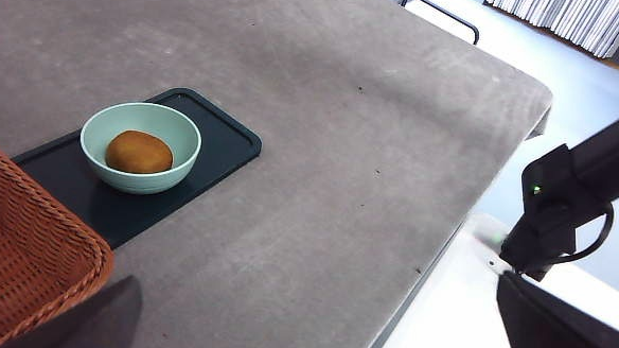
the mint-green bowl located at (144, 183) forward separation from the gripper tips along the approach axis (centimeters):
35.5
the golden-brown fruit depth value (centimeters):
51.8
fingers to the brown wicker basket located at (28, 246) forward along the gripper's pointing direction (centimeters):
28.6
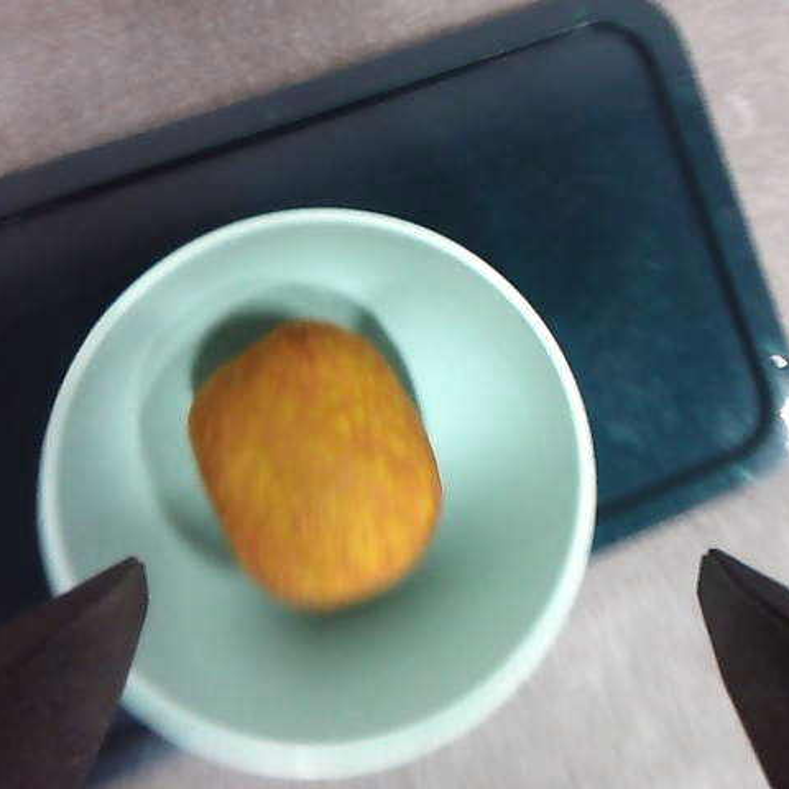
the yellow-brown fruit forward separation from the gripper tips along the approach axis (centimeters):
5.4
the mint-green bowl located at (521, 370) depth value (centimeters):
19.0
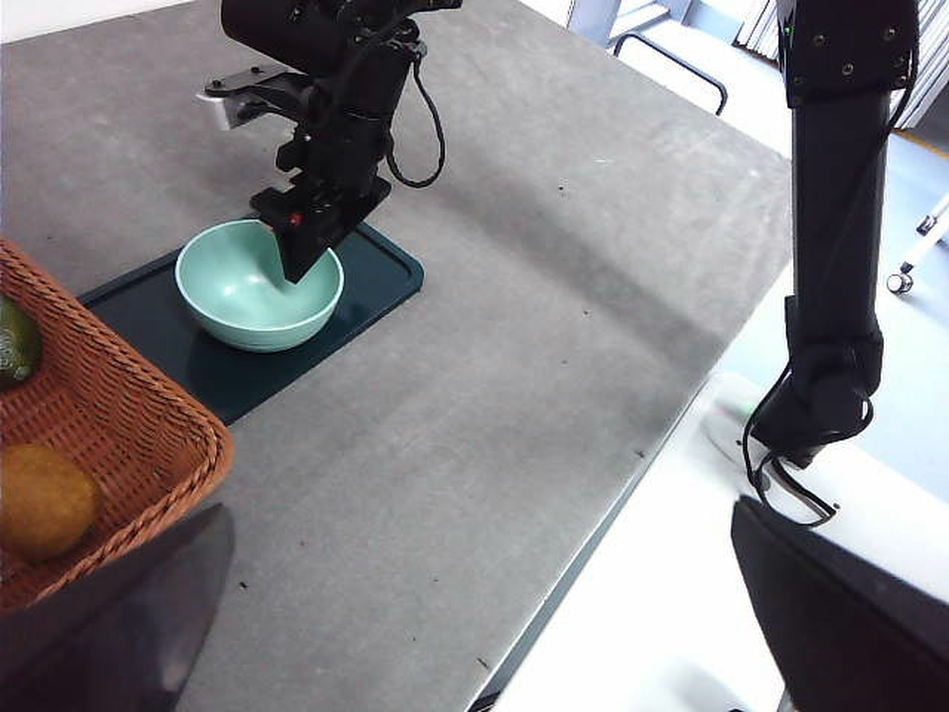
the yellow-brown fruit located at (46, 500) forward separation from the gripper tips along the approach axis (centimeters):
22.1
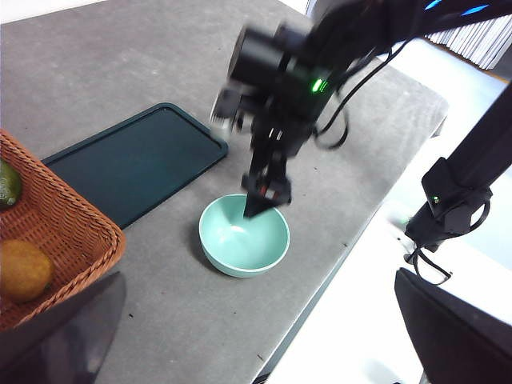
the fuzzy golden-brown fruit located at (25, 270) forward separation from the gripper tips along the approach axis (centimeters):
22.1
